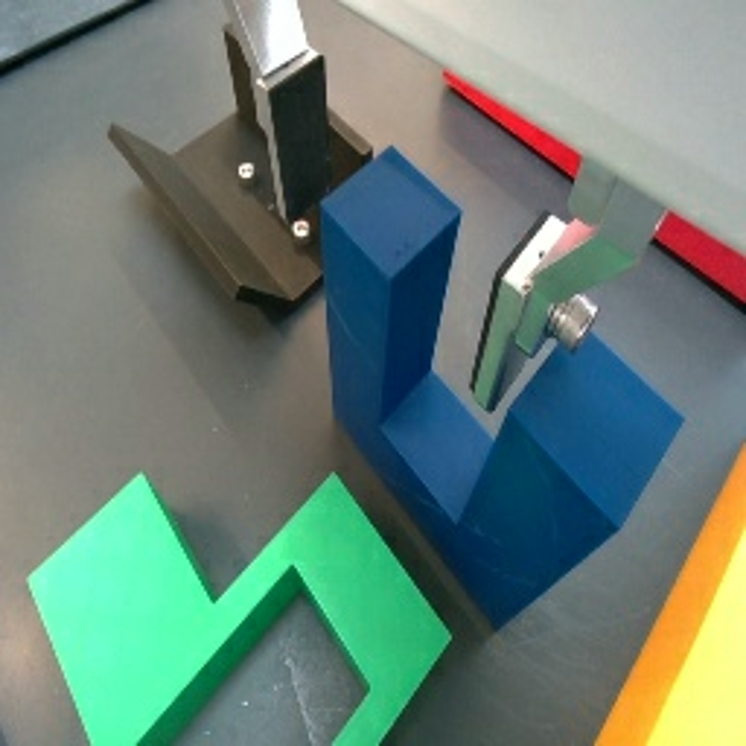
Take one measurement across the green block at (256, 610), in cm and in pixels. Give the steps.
Real size ≈ 13.3 cm
Edges: (39, 610), (429, 610)
Size in the image = 429 − 39 = 390 px
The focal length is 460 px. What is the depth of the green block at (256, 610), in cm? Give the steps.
Distance = focal length × real size / size in the image = 460 × 13.3 / 390 = 15.7 cm
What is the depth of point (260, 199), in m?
0.267
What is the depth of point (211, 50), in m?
0.339
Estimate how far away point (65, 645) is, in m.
0.149
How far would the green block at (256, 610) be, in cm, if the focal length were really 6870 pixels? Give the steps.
Distance = focal length × real size / size in the image = 6870 × 13.3 / 390 = 234.3 cm
